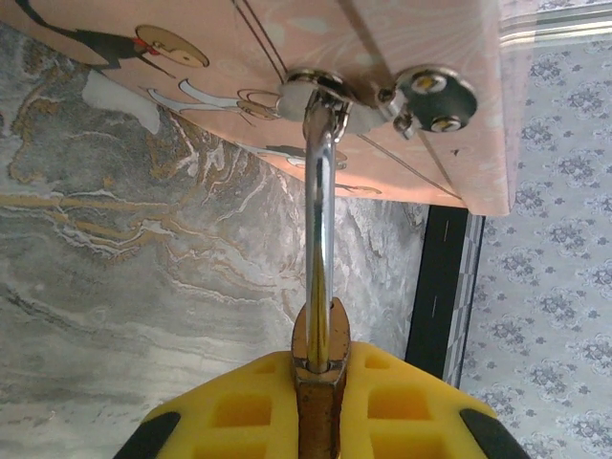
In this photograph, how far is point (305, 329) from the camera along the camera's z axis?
0.246ft

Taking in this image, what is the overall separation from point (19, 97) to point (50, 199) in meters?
0.021

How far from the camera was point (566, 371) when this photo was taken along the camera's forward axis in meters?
0.576

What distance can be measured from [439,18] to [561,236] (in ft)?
2.260

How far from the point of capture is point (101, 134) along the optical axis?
0.091m

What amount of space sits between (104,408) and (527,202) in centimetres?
69.4

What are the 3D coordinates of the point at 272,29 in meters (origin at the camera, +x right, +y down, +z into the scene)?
(-0.005, -0.029, 0.053)

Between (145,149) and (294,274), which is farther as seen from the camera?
(294,274)

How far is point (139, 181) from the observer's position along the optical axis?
0.332 feet

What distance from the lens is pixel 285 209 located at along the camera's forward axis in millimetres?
165

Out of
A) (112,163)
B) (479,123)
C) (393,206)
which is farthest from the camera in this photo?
(393,206)

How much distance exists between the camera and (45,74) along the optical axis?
79 mm

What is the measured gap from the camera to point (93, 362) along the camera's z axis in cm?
9.6

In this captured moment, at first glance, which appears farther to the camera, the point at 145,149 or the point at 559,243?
the point at 559,243

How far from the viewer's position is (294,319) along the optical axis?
18.4 centimetres

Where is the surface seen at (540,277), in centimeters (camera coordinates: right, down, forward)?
(37.8, 7.8, 61.1)

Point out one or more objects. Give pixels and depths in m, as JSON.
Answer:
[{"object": "pink tin", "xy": [191, 44], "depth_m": 0.063}]

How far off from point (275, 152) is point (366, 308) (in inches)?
6.95
